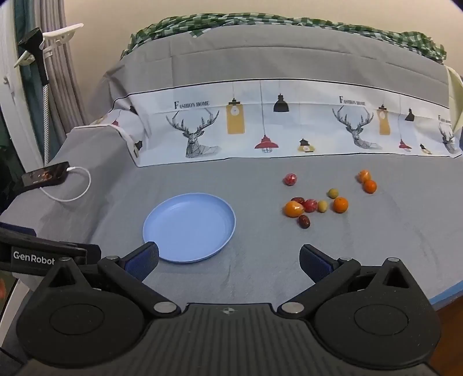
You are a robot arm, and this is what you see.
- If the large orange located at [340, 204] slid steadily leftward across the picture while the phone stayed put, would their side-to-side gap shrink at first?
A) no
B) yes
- B)
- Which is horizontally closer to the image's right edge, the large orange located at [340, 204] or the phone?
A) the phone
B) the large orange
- B)
